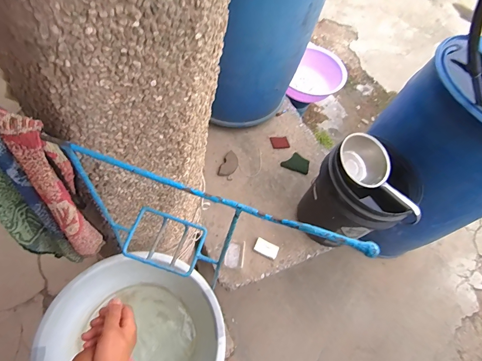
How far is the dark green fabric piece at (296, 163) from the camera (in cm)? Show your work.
Edges: (280, 162), (308, 172)
Real size ≈ 13.2 cm
Size in pixels = √((308 − 280)² + (172 − 162)²) = 30 px
Focal length ≈ 310 px
Distance from the camera = focal length × real size ÷ size in pixels = 310 × 13.2 ÷ 30 = 136.4 cm
